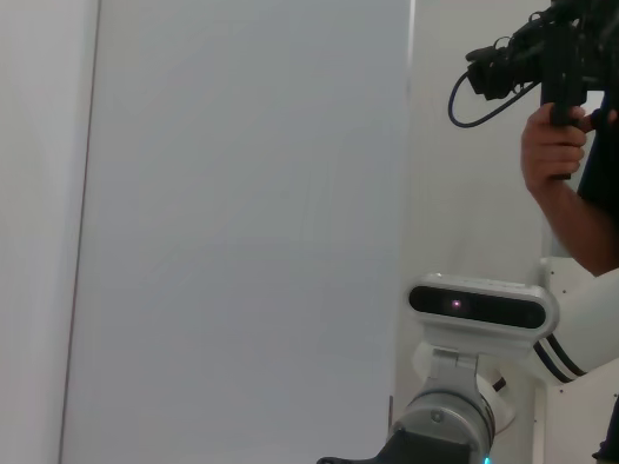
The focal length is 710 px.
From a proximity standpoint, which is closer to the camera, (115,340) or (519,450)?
(115,340)

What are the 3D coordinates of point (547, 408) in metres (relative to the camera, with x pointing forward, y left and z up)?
(1.682, -0.543, -0.402)

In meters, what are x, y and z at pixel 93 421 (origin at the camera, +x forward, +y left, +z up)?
(0.866, 0.261, -0.228)

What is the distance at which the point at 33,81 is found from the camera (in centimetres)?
74.6

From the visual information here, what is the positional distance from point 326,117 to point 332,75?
4.8cm

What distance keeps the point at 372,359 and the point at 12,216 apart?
41.7 centimetres

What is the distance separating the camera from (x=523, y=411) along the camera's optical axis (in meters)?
1.693

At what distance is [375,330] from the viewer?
818 millimetres

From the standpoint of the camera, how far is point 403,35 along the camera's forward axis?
2.701 feet

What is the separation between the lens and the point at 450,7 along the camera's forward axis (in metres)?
1.734

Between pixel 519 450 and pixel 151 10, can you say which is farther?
pixel 519 450

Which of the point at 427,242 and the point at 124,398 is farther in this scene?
the point at 427,242

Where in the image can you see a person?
[588,172]

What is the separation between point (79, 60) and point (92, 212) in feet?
0.598

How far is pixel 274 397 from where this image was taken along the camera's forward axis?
833 millimetres

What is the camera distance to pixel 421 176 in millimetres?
1714

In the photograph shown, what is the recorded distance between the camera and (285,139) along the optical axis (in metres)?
0.840

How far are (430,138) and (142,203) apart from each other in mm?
1002
